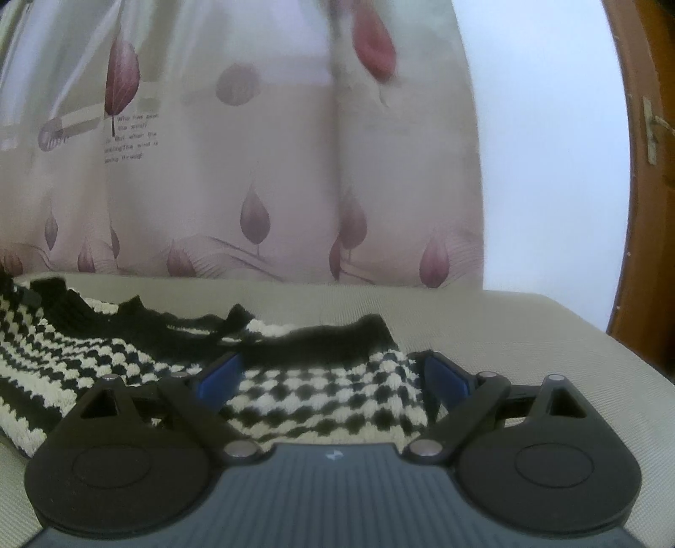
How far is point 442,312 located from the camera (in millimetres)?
413

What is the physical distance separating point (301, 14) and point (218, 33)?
5.58 inches

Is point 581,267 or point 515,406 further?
point 581,267

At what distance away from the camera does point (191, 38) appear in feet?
1.236

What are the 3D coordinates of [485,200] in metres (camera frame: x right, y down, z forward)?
(0.256, -0.136, 0.477)

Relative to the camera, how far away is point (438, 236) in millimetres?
487

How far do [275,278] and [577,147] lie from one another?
2.070 ft

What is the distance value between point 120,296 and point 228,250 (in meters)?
0.201

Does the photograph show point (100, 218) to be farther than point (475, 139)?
Yes

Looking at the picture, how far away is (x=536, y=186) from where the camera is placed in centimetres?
46.7

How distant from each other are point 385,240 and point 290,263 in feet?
0.526

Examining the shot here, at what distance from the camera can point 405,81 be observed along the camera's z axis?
1.304ft

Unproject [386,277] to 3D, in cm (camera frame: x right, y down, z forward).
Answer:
(8.6, -0.8, 50.6)

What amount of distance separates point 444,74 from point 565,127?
0.887ft

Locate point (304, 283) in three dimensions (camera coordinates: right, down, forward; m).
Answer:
(-0.048, 0.002, 0.530)

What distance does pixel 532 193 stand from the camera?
0.471 metres

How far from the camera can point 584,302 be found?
52.2cm

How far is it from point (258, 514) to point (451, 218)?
1.647ft

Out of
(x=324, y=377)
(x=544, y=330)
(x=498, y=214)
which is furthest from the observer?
(x=498, y=214)

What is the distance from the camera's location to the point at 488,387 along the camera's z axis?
0.077 m

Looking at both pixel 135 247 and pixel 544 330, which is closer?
pixel 544 330

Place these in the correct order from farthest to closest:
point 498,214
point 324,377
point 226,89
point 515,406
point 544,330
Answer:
point 498,214
point 226,89
point 544,330
point 324,377
point 515,406

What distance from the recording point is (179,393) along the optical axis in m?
0.072
